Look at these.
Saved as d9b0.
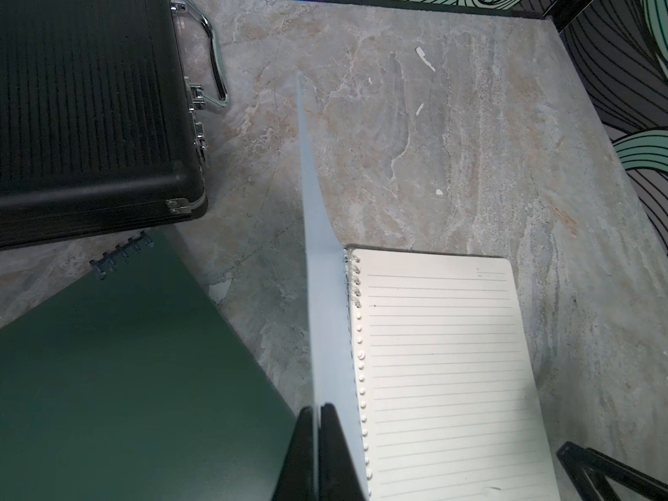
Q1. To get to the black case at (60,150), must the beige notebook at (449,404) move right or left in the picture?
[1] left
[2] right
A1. [1] left

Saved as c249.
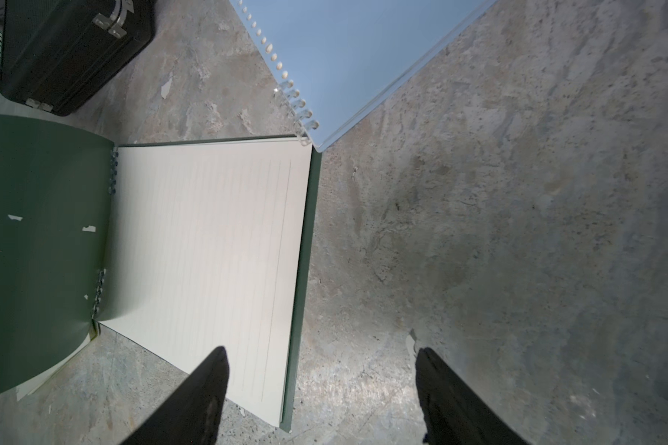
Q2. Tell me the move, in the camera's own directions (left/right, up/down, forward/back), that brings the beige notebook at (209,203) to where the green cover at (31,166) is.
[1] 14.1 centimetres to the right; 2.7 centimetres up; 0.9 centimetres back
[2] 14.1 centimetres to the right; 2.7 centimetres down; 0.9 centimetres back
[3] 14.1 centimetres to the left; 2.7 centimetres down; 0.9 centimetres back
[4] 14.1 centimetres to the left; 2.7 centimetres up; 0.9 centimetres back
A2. [4] 14.1 centimetres to the left; 2.7 centimetres up; 0.9 centimetres back

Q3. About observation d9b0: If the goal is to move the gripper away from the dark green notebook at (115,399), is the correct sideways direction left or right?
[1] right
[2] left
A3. [1] right

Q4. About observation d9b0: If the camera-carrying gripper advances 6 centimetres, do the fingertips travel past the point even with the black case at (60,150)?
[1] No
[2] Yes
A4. [1] No

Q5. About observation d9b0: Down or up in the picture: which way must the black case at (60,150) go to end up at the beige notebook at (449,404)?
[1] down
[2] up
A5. [1] down

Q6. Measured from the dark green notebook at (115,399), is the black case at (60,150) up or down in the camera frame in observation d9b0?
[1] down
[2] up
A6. [2] up

